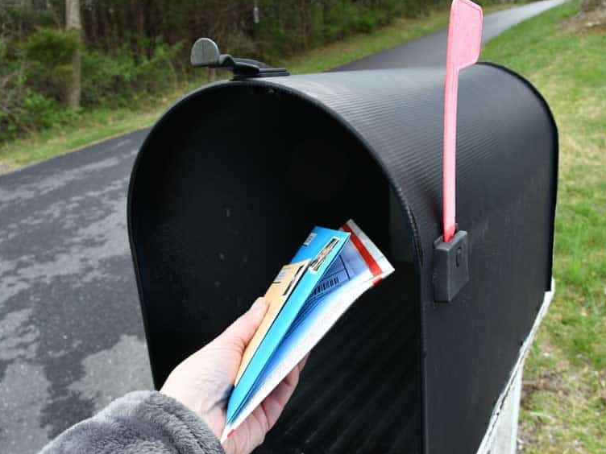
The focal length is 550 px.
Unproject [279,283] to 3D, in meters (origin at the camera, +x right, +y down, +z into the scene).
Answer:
(-0.06, 0.13, 1.30)

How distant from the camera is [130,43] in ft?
41.3

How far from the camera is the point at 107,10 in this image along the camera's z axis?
41.3ft

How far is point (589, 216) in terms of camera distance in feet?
12.3

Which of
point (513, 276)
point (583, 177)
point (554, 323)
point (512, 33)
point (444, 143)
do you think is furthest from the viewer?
point (512, 33)

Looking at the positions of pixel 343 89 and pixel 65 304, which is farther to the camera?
pixel 65 304

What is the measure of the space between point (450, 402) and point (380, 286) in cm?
125

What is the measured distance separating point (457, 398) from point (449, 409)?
0.15 ft

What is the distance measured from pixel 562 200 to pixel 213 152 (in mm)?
3406

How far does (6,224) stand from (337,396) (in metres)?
4.26

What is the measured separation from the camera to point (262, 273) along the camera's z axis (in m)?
1.65

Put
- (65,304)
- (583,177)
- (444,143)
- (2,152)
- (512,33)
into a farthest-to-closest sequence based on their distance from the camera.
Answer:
(512,33)
(2,152)
(583,177)
(65,304)
(444,143)

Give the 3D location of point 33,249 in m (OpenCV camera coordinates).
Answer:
(-2.12, 0.18, 4.33)

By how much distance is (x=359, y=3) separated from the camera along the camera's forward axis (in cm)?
2179

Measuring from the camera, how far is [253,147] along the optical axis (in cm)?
157

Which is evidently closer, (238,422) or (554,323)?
(238,422)

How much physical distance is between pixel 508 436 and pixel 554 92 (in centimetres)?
614

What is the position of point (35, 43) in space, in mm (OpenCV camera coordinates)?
(-4523, -3109, 9288)

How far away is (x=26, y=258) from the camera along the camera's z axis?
4181 mm

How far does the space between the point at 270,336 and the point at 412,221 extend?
1.37 ft

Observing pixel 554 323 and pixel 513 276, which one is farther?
pixel 554 323

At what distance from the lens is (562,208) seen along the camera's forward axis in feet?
12.9

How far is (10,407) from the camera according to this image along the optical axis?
256 centimetres
